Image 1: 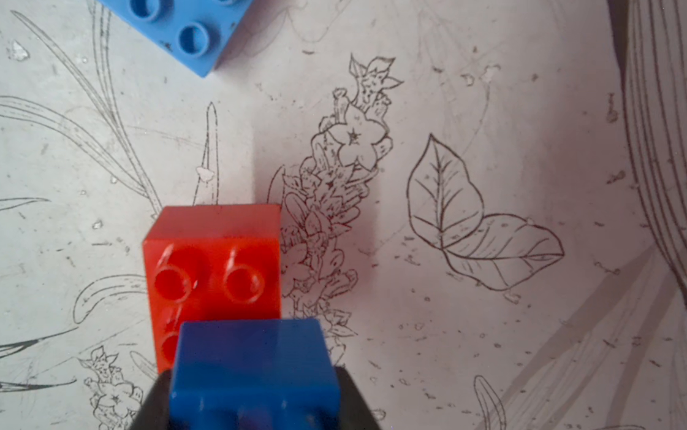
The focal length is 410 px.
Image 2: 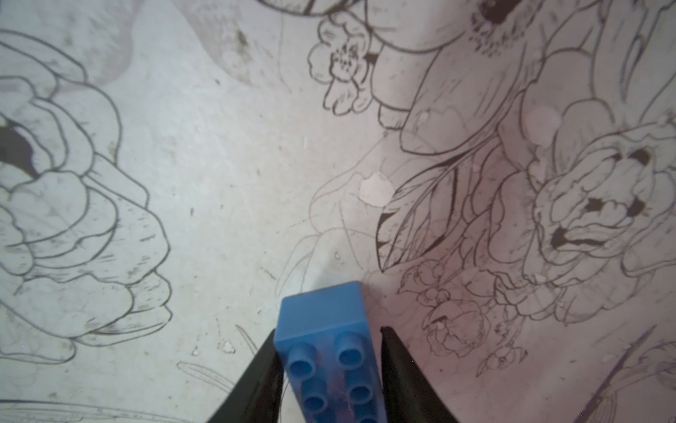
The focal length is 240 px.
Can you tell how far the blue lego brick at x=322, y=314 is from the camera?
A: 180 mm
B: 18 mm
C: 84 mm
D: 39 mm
C: 84 mm
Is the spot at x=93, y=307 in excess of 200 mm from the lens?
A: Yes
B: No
B: No
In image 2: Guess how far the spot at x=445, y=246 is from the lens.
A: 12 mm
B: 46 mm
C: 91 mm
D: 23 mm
C: 91 mm
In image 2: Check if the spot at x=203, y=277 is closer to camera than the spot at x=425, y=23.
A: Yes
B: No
B: No
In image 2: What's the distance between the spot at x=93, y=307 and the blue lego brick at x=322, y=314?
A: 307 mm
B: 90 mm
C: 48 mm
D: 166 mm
B: 90 mm
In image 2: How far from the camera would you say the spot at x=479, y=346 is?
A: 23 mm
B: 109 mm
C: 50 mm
B: 109 mm
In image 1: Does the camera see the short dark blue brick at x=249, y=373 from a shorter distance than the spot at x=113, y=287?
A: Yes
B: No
A: Yes
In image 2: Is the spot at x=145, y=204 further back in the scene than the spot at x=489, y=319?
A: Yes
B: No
B: No
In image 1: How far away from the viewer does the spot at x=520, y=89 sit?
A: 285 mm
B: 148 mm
B: 148 mm
